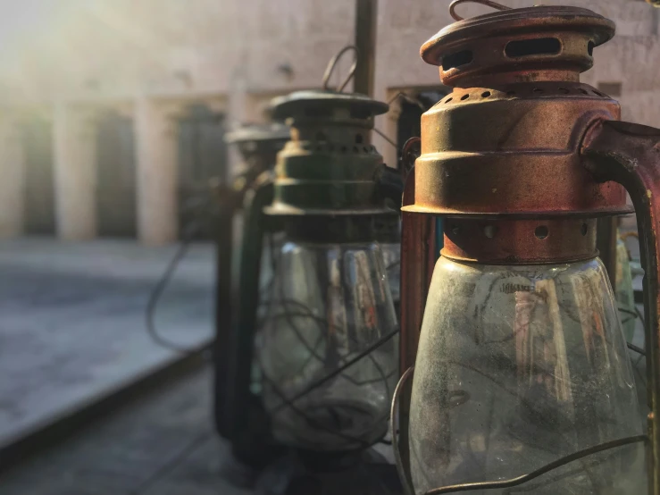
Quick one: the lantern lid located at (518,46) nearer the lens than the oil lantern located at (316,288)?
yes
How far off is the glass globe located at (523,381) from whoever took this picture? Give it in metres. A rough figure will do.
0.37 metres
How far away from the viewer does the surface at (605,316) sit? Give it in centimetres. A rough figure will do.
38 centimetres
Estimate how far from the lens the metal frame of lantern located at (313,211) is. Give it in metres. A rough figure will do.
0.49 metres
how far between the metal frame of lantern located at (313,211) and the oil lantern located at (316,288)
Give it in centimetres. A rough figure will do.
6 centimetres
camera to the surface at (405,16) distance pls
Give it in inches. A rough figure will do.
19 inches
